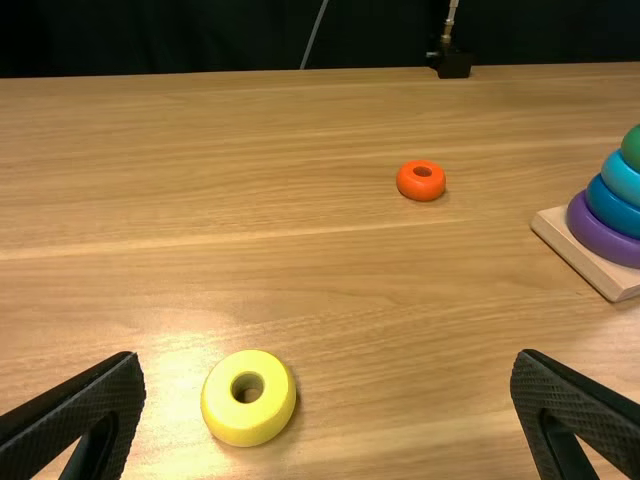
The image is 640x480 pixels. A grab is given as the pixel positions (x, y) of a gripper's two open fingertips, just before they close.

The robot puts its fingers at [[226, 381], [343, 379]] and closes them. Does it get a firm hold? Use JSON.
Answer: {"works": false, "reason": "finger_hits_object"}

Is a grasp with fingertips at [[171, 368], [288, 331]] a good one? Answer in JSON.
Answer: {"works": false, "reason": "misses"}

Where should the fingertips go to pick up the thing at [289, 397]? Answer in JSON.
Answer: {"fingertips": [[183, 426], [312, 383]]}

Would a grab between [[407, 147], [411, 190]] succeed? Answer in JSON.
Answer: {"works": false, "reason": "finger_hits_object"}

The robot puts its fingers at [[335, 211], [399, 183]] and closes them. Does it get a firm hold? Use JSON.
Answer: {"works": false, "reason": "finger_hits_object"}

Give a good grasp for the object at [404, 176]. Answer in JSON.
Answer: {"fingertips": [[384, 179], [455, 193]]}

